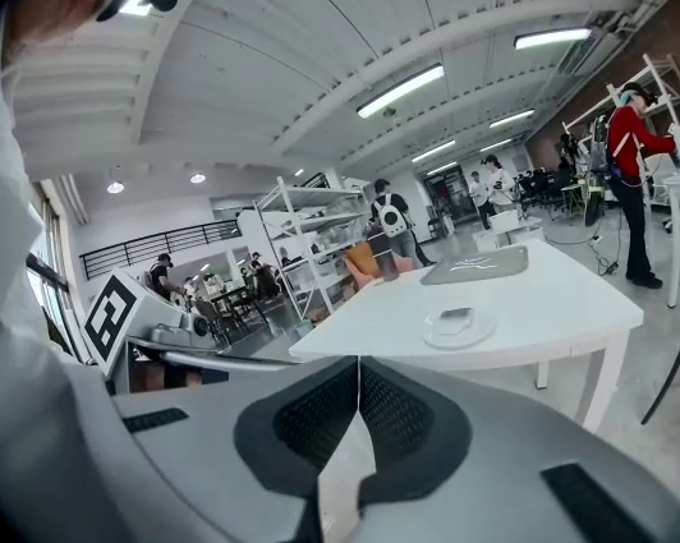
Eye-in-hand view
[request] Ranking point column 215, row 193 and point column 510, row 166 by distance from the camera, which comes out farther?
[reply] Point column 215, row 193
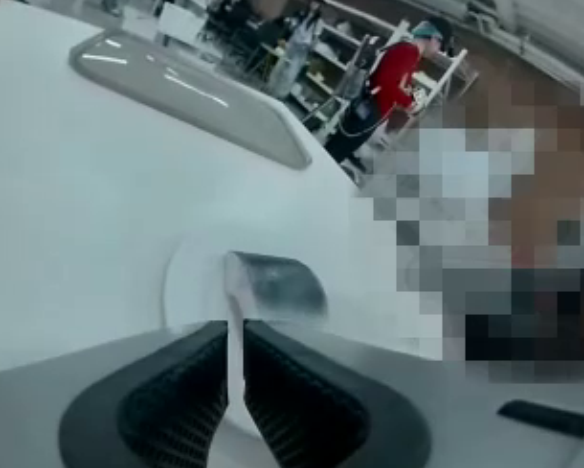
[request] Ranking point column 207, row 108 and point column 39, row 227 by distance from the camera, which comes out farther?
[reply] Point column 207, row 108
